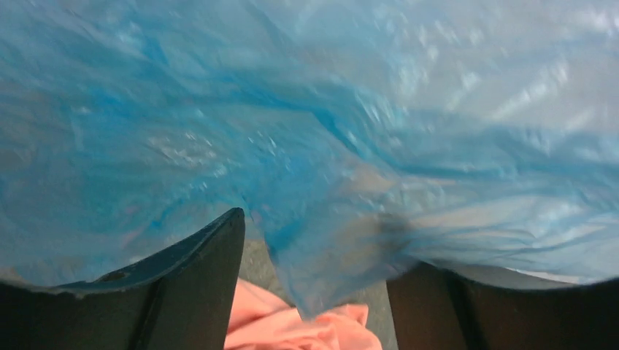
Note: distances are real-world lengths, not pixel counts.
The distance separating the spot at pixel 450,298 and the spot at pixel 58,179 is roughly 17.2 centimeters.
The distance between the lens and the spot at pixel 446,316 is 7.2 centimeters.
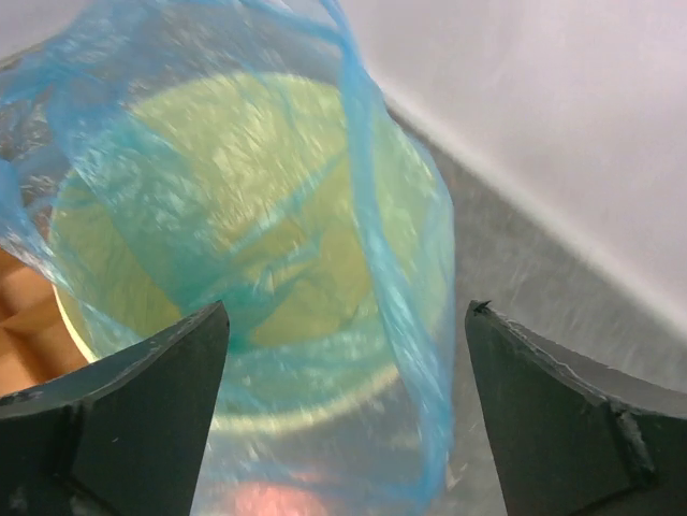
The distance separating the spot at pixel 451,478 and the spot at pixel 522,155 is roughly 39.7 centimeters.
The distance between the lens and the spot at pixel 485,56 is 54.6 centimeters.
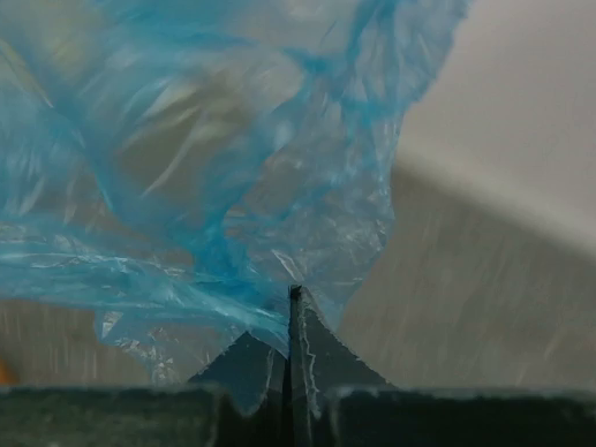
The distance separating the spot at pixel 436,207 and the spot at pixel 549,169 is roughly 13.2 centimeters.
The distance between the lens and the spot at pixel 436,207 is 58.8 centimeters.
